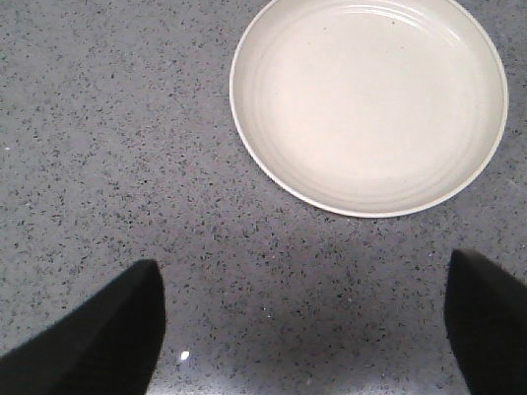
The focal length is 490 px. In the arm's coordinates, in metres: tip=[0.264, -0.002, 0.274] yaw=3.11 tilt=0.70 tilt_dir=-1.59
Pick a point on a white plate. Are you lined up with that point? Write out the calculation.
White plate: pixel (368, 87)
Where the gripper would land if lowered straight down: (297, 313)
Gap right in the image: about 0.051 m
Gap up in the image: about 0.162 m
Image right, in the arm's axes = (cos(yaw), sin(yaw)) = (cos(3.11), sin(3.11)) = (-1.000, 0.032)
Image up, in the arm's axes = (-sin(yaw), cos(yaw)) = (-0.032, -1.000)
Move = gap right * image right + gap up * image up = 0.051 * (-1.000, 0.032) + 0.162 * (-0.032, -1.000) = (-0.056, -0.160) m
New position = tip + move = (0.264, -0.002) + (-0.056, -0.160) = (0.208, -0.162) m
Distance to move = sqrt((-0.056)^2 + (-0.160)^2) = 0.170 m
Lined up (within 0.02 m)? 0.170 >= 0.02, so no
